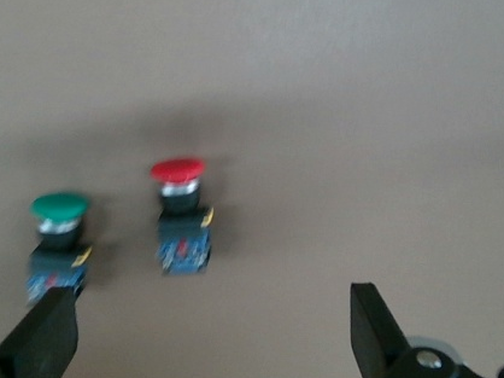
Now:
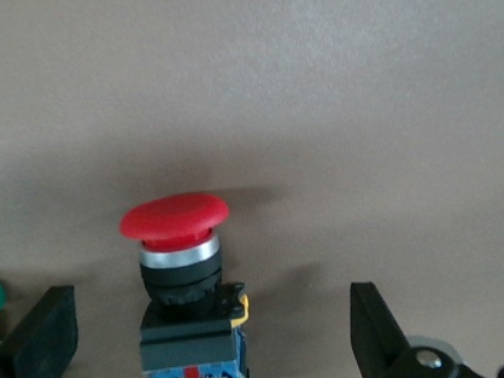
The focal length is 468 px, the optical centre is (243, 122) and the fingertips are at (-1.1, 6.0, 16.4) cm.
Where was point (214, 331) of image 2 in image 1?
[194, 225]
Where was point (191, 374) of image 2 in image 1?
[181, 246]
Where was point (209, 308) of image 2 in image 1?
[192, 213]
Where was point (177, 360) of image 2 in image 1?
[175, 238]
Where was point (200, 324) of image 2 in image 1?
[188, 220]
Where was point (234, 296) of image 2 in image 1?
[204, 212]
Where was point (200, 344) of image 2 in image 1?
[187, 231]
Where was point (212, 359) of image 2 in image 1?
[193, 238]
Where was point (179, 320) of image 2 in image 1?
[177, 217]
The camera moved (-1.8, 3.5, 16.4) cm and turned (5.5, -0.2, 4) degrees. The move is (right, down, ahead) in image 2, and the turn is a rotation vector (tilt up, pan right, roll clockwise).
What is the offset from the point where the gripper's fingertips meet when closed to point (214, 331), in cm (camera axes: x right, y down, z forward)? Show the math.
Match in image 1: (194, 225)
Lens distortion: small
Corrected for the turn = (194, 225) rotated by (-5.5, 0.2, -4) degrees = (203, 276)
Parallax in y = 276 - 331 = -55 px
Pixels from centre = 276 - 122 = 154 px
Depth = (focal length * move down - pixels from centre * move ahead) / parallax = (468 * 3.5 - 154 * 16.4) / (-55) = (1638 - 2525.6) / (-55) = -887.6 / (-55) = 16.1 cm
Right of the camera = (x - centre x) * depth / focal length = (214 - 243) * 16.1 / 468 = -1.0 cm
Down from the camera = (y - centre y) * depth / focal length = (331 - 122) * 16.1 / 468 = 7.2 cm
Offset = (right, down, depth) - fingertips = (-1.0, 7.2, 16.1) - (-1.1, 6.0, 16.4) = (0.1, 1.2, -0.3) cm
If I closed now, would that point be between the fingertips? maybe
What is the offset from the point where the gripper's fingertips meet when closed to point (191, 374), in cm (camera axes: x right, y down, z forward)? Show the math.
Match in image 1: (181, 246)
Lens distortion: small
Corrected for the turn = (181, 246) rotated by (-5.5, 0.2, -4) degrees = (191, 300)
Parallax in y = 300 - 374 = -74 px
Pixels from centre = 300 - 122 = 178 px
Depth = (focal length * move down - pixels from centre * move ahead) / parallax = (468 * 3.5 - 178 * 16.4) / (-74) = (1638 - 2919.2) / (-74) = -1281.2 / (-74) = 17.3 cm
Right of the camera = (x - centre x) * depth / focal length = (191 - 243) * 17.3 / 468 = -1.9 cm
Down from the camera = (y - centre y) * depth / focal length = (374 - 122) * 17.3 / 468 = 9.3 cm
Offset = (right, down, depth) - fingertips = (-1.9, 9.3, 17.3) - (-1.1, 6.0, 16.4) = (-0.8, 3.3, 0.9) cm
If I closed now, would that point be between the fingertips? no
